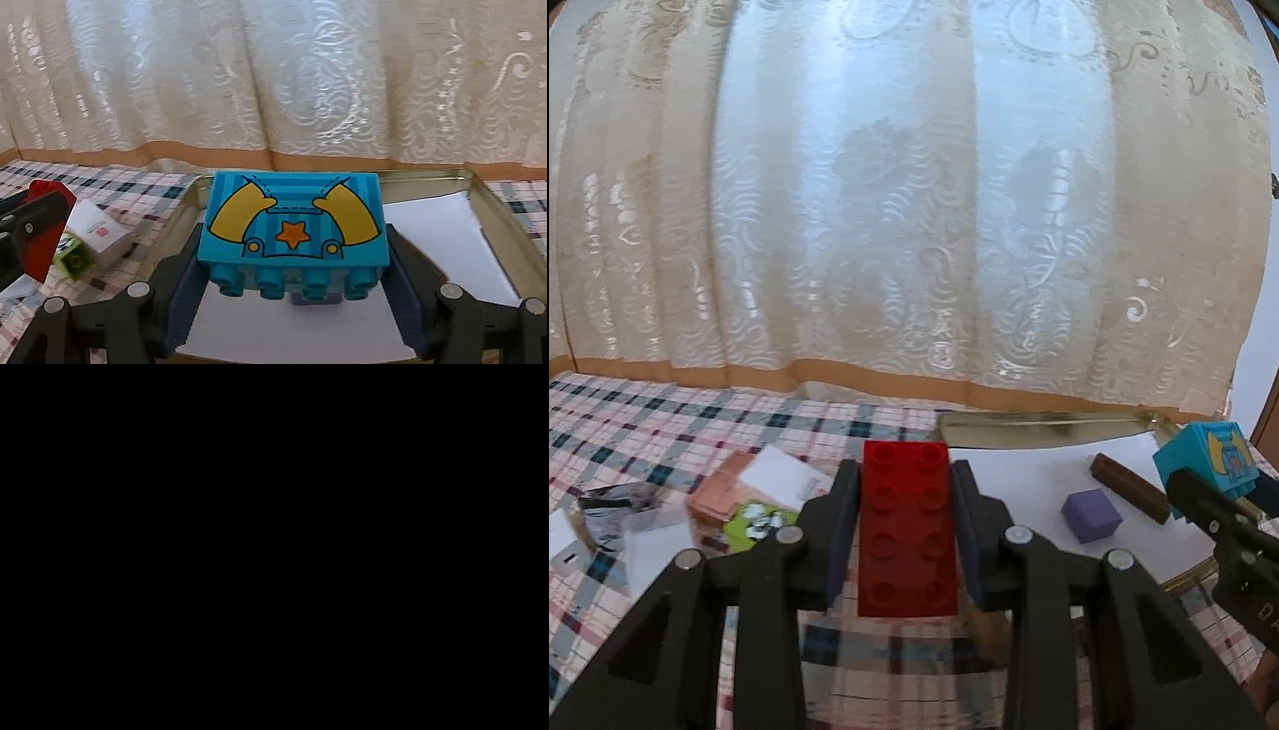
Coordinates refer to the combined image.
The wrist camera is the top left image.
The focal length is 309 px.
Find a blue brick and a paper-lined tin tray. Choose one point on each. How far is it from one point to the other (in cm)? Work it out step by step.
Blue brick: at (293, 230), depth ≈ 9.5 cm
Paper-lined tin tray: at (519, 245), depth ≈ 18.8 cm
Difference across the image ≈ 18.7 cm
Depth difference = 18.8 - 9.5 = 9.3 cm
Straight-line distance = √(difference across the image² + depth difference²) = √(18.7² + 9.3²) = 20.9 cm
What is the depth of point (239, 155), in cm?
39.7
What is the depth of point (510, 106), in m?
0.291
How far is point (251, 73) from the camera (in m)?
0.350
